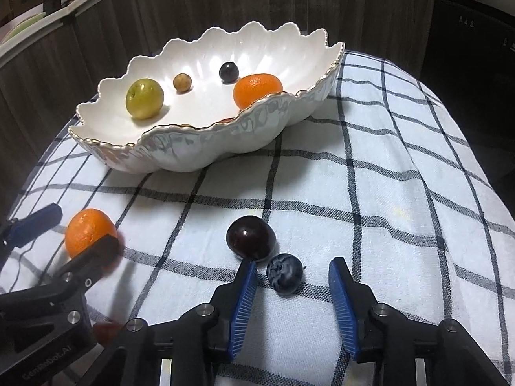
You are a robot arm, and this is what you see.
Operator: Check whether the width of the blueberry is under 10 millimetres. Write 1 for yes and 0 for no.
Robot: 0
Operator: Estimate the distance that separates the white scalloped bowl at (210, 147) and the blueberry at (284, 274). Give it in millimeters. A rough figure will do. Spell it out.
Robot: Eighty-six millimetres.
Operator: Could you work out the distance between the checked cloth at (407, 203) and the small red fruit at (104, 331)? Give it in millimeters. A rough figure will do. Spell it out.
Robot: Two hundred eight millimetres.
Operator: Which is at less depth: the checked cloth or the dark plum?
Robot: The dark plum.
